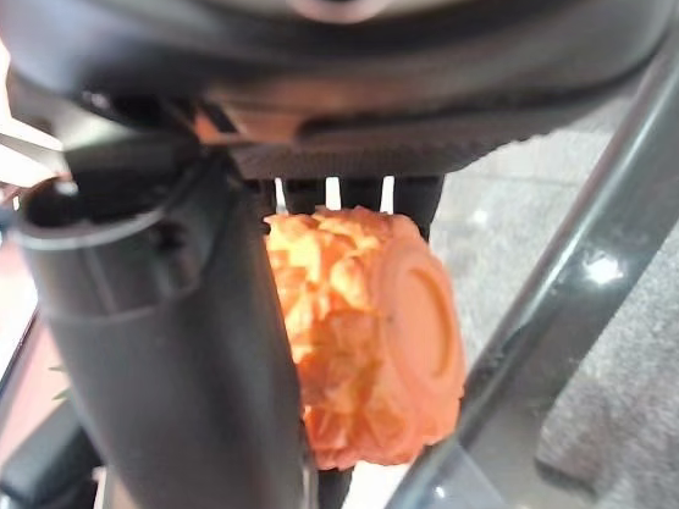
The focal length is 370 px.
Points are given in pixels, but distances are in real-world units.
Input: Please compute the straight-line distance between the spot at pixel (282,176) and the spot at pixel (602,354). Reply in plain English.
Output: Best guess: 221 mm.
Input: what depth is the spot at pixel (282,176) at
Reply in plain English.
Output: Maybe 87 mm.
Input: How far is the spot at pixel (164,44) from me, looking through this camera? Reply in plain English.
Output: It's roughly 42 mm from the lens.
Input: Checking: how far is the spot at pixel (78,202) from the spot at pixel (82,477)? Reply in plain English.
Output: Straight line: 85 mm.
Input: Of the spot at pixel (365,297) and the spot at pixel (78,202), which sits deeper in the scene? Reply in plain English.
Output: The spot at pixel (365,297) is farther.
Input: If you measured straight from the spot at pixel (365,297) to the spot at pixel (68,45) with a ruler, what would you get? Reply in plain English.
Output: ~73 mm
